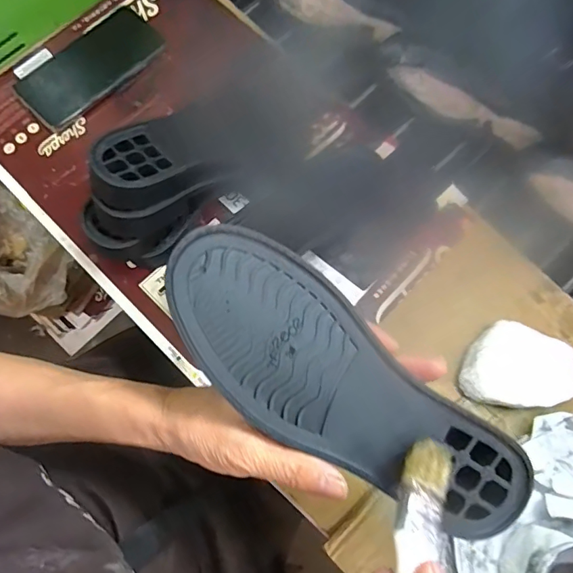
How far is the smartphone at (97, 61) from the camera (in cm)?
51.7
